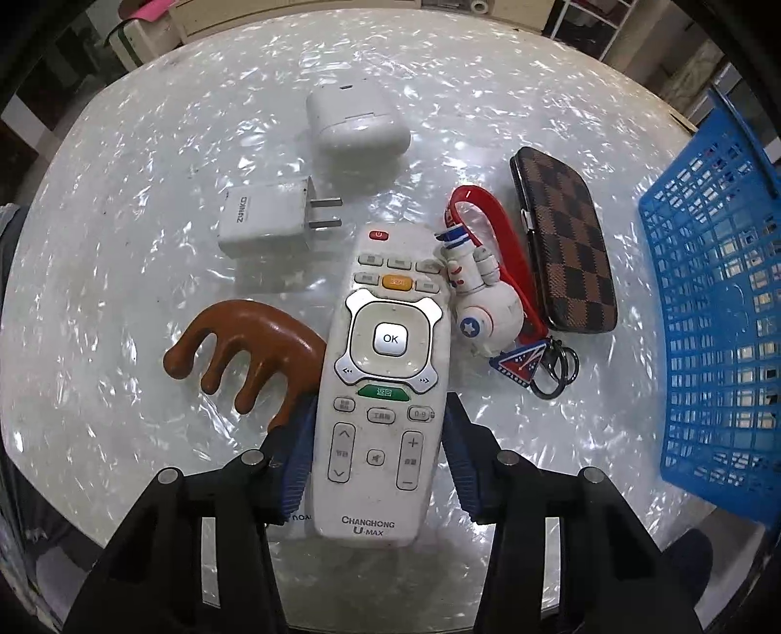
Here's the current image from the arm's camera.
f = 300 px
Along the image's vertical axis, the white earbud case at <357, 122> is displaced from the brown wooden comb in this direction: up.
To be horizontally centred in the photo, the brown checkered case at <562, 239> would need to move left.
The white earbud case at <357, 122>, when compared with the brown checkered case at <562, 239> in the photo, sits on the left.
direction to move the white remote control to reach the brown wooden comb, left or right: left
